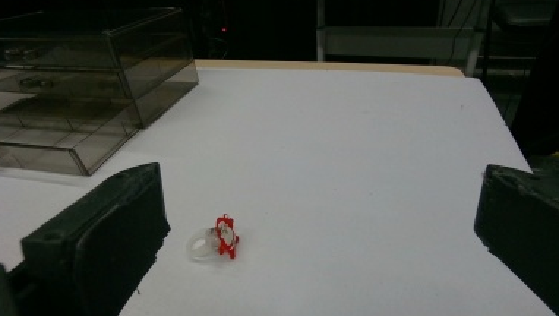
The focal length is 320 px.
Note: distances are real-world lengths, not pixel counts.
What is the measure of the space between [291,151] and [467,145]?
163 mm

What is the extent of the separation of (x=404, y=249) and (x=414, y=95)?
23.7 cm

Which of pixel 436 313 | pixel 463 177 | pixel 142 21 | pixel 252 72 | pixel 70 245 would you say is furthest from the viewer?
pixel 252 72

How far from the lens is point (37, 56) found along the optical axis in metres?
0.34

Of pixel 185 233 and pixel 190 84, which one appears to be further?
pixel 190 84

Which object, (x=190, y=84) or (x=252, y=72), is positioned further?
(x=252, y=72)

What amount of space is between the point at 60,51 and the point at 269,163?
0.805ft

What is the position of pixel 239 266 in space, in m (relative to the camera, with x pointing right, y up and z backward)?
(-0.025, -0.069, -0.203)

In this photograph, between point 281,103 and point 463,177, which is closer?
point 463,177

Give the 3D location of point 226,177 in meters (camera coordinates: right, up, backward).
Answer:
(-0.046, -0.017, -0.278)

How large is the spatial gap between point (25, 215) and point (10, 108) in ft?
0.85

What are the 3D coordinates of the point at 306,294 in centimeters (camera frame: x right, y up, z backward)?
(1.6, -7.9, -18.3)

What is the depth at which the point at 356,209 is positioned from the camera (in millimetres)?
234

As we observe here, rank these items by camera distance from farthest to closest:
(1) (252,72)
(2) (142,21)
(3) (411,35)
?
(3) (411,35)
(1) (252,72)
(2) (142,21)

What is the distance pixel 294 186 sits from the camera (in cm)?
26.2

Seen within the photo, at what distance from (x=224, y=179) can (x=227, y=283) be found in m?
0.10

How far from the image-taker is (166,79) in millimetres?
386

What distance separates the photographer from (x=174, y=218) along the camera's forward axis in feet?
0.80

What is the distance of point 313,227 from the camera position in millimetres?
224

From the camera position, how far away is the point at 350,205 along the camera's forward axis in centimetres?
23.9

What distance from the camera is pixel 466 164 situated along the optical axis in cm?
26.6

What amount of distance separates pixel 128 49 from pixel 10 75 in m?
0.15

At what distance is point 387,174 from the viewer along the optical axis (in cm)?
26.4
